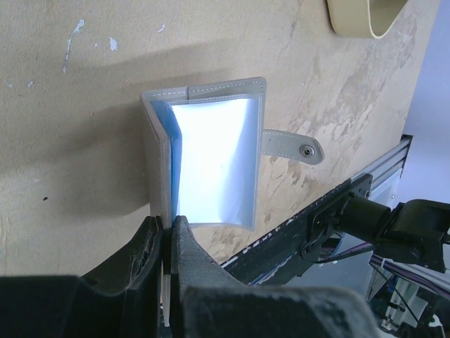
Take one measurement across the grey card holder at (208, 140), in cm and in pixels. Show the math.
Actual size ≈ 10.1 cm
Edge pixels: (228, 81), (241, 227)
Apparent size = sqrt((241 - 228)^2 + (227 - 81)^2) = 147 px
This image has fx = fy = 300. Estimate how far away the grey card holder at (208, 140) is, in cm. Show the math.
Depth = focal length * actual size / apparent size = 300 * 10.1 / 147 = 20.6 cm
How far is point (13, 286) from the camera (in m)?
0.032
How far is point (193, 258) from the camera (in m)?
0.090
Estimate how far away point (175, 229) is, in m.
0.120
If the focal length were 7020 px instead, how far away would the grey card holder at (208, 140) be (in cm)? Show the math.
Depth = focal length * actual size / apparent size = 7020 * 10.1 / 147 = 482.3 cm
